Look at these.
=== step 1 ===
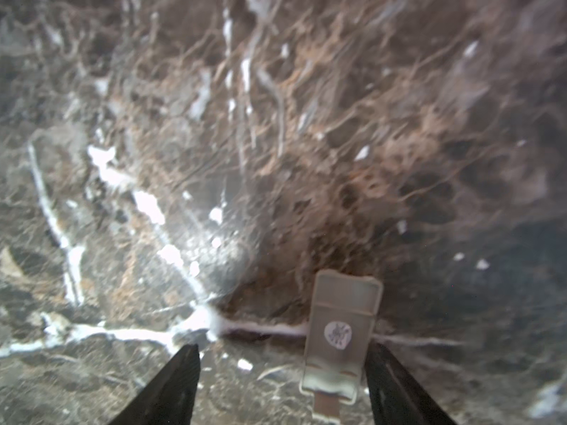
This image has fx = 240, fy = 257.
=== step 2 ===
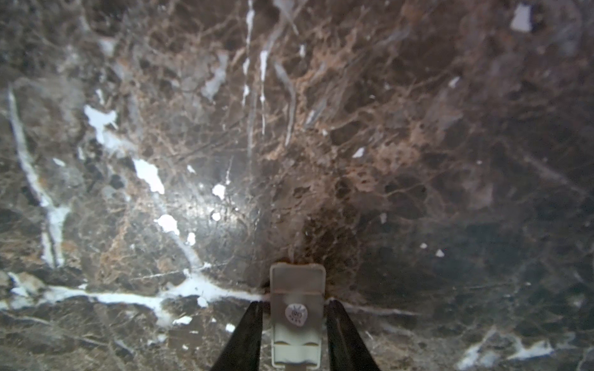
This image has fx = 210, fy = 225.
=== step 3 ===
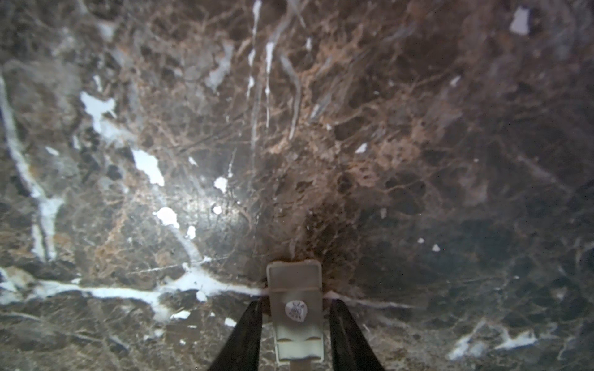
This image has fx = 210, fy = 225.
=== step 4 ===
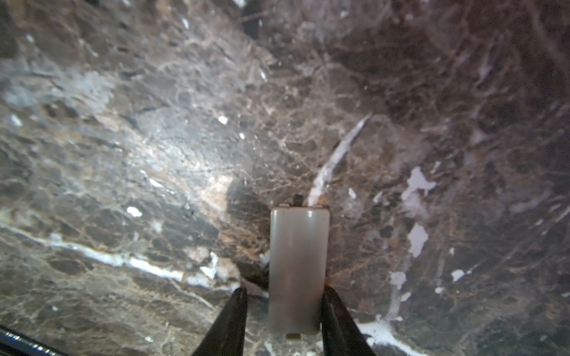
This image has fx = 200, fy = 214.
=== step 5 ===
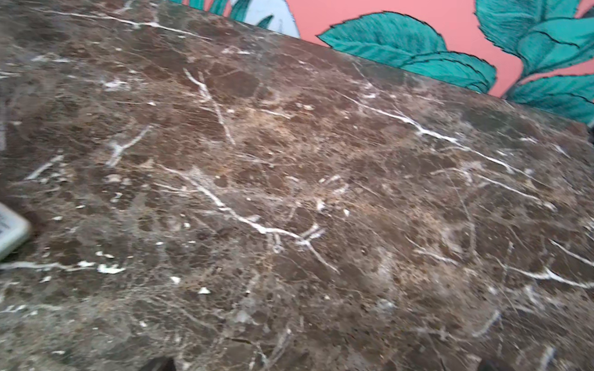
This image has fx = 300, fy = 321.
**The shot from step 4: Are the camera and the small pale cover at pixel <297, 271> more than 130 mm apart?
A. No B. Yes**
A

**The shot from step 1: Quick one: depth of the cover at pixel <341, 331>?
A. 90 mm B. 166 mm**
A

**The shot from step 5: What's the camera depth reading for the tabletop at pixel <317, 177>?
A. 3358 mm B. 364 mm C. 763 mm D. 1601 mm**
B

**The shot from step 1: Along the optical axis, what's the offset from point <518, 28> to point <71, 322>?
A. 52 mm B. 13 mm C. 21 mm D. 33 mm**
A

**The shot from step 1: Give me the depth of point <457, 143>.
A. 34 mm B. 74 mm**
B

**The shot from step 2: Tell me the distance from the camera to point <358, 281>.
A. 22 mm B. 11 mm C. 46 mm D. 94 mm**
D

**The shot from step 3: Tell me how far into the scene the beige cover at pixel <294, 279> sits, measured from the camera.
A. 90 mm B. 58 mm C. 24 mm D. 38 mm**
A

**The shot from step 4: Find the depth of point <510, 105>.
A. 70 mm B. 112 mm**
A

